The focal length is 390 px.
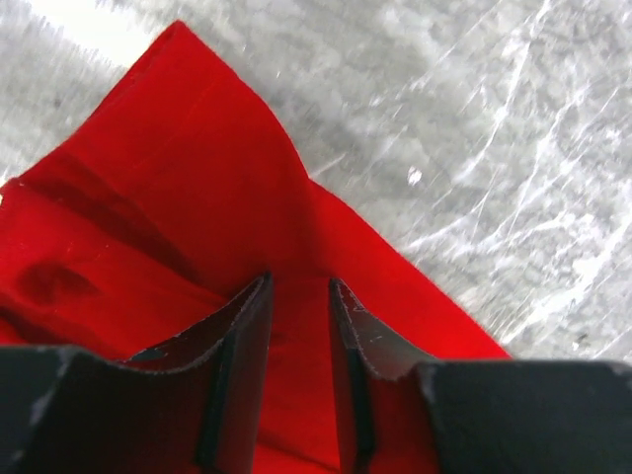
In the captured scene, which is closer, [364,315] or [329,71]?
[364,315]

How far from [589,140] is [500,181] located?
0.057 meters

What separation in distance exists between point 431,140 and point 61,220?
0.139m

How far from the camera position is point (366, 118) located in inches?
5.80

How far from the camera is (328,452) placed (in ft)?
0.617

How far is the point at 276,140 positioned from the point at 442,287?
0.361 feet

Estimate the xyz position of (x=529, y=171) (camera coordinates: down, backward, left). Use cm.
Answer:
(-3.3, -18.5, -10.4)

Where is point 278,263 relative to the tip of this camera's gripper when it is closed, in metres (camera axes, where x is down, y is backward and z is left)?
(-0.008, -0.002, 0.008)

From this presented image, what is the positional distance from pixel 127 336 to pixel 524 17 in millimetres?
200

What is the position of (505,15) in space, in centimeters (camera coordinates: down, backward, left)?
(-9.1, -15.4, -7.7)

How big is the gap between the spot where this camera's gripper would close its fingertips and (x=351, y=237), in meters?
0.030

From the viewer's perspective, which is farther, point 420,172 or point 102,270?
point 420,172

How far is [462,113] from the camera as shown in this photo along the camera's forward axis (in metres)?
0.162

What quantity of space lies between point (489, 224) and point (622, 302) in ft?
0.459

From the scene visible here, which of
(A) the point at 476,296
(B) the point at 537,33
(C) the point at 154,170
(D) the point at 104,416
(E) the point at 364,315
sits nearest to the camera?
(D) the point at 104,416

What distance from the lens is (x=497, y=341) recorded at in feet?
0.710

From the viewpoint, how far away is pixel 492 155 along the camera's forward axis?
174mm

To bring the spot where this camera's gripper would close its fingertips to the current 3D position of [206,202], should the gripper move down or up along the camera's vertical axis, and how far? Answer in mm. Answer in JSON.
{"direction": "up", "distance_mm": 30}

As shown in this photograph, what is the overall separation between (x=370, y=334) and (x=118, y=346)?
3.82 inches

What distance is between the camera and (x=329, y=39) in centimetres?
13.3

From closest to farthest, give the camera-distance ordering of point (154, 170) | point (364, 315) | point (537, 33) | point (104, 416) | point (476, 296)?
1. point (104, 416)
2. point (364, 315)
3. point (154, 170)
4. point (537, 33)
5. point (476, 296)

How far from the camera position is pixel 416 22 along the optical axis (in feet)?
0.467

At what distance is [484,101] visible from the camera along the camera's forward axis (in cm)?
16.4

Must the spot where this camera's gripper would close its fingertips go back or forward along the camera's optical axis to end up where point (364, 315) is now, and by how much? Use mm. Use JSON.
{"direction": "back", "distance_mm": 47}

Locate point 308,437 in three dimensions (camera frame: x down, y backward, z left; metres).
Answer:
(0.095, -0.183, 0.003)

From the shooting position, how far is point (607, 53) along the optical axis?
0.179 m
